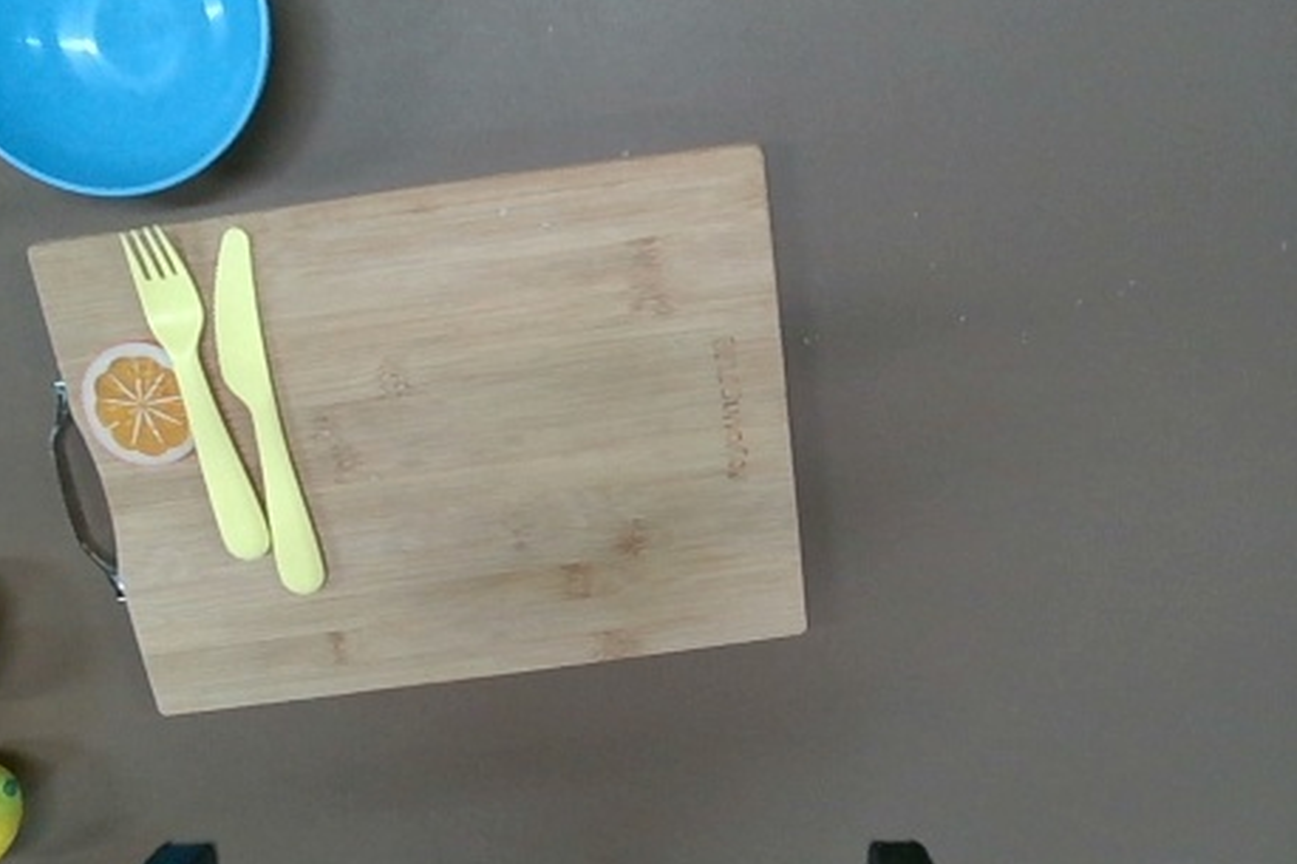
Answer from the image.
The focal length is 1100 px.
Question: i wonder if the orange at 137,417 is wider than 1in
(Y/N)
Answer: Y

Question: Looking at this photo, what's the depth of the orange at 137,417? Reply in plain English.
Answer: Measured from the camera, the orange at 137,417 is 19.7in away.

